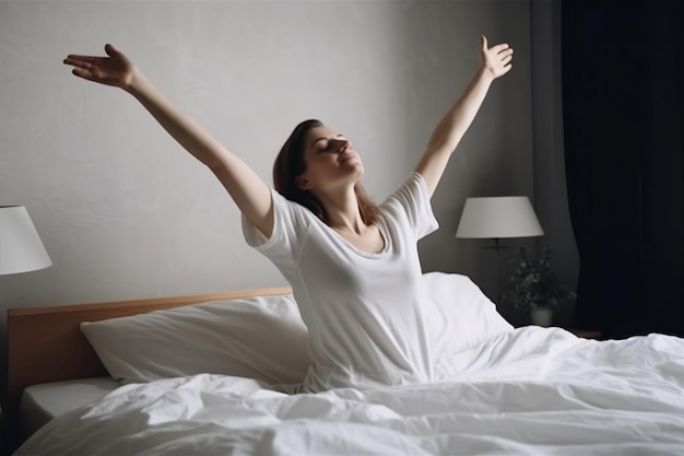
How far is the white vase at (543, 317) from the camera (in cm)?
350.2
